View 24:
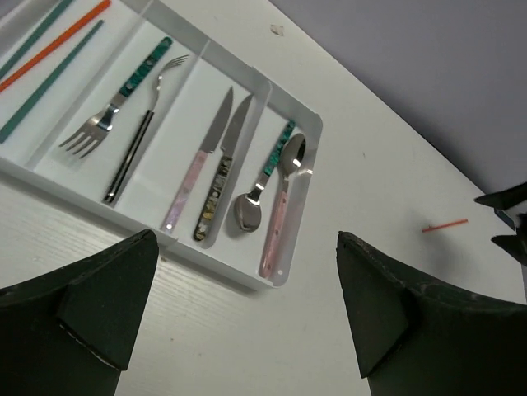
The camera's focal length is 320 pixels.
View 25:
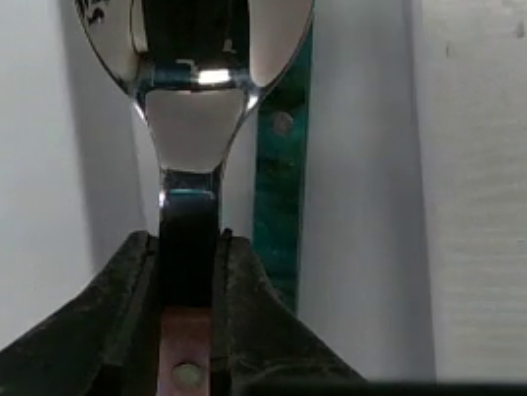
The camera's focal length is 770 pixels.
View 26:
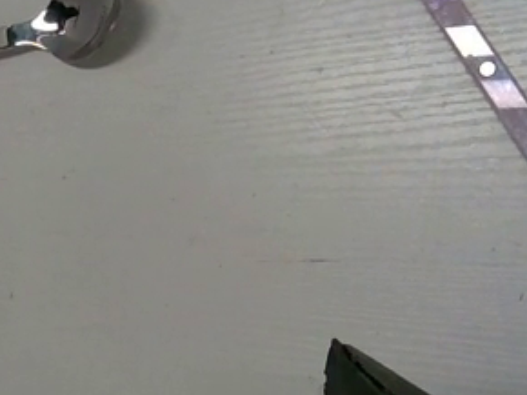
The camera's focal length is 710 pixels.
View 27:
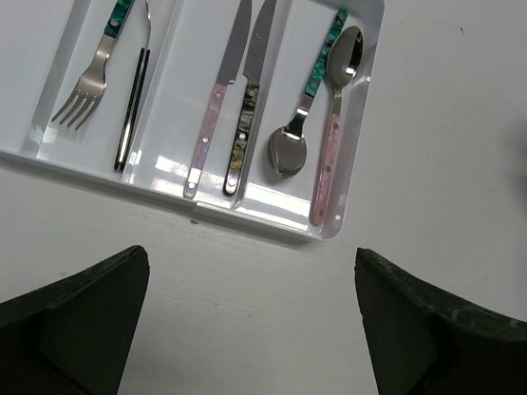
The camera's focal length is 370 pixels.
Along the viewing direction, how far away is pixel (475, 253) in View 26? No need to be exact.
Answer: 289 millimeters
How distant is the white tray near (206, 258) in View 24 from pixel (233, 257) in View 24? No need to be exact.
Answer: 54 millimeters
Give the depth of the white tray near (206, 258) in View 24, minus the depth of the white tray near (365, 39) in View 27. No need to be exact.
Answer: -73 millimeters
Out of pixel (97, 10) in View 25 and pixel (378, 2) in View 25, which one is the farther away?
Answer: pixel (378, 2) in View 25
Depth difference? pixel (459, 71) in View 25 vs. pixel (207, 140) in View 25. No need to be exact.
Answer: 56 millimeters
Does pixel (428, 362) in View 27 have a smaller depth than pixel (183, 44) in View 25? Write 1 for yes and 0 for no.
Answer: 1
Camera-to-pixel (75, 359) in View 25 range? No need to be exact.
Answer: 85 millimeters
